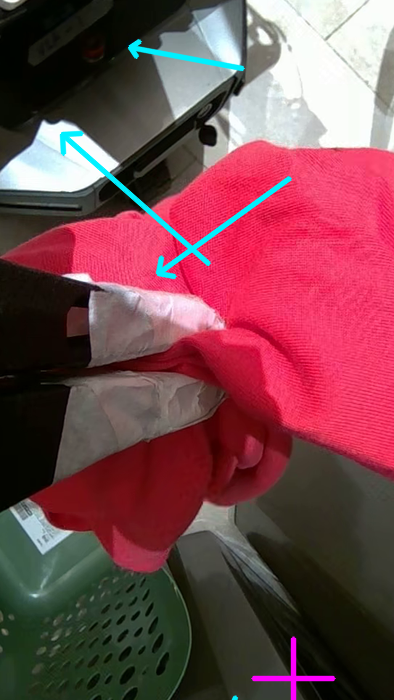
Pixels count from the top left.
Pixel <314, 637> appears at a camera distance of 459 mm.
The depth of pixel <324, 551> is 483 mm.
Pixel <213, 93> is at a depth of 535 mm.
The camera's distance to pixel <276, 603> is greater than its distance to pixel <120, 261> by 398 mm.
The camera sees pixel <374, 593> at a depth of 400 mm.
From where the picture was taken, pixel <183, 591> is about 572 mm away.
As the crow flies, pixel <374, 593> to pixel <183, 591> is 252 mm.
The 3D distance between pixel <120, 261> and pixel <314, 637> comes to 466 mm.
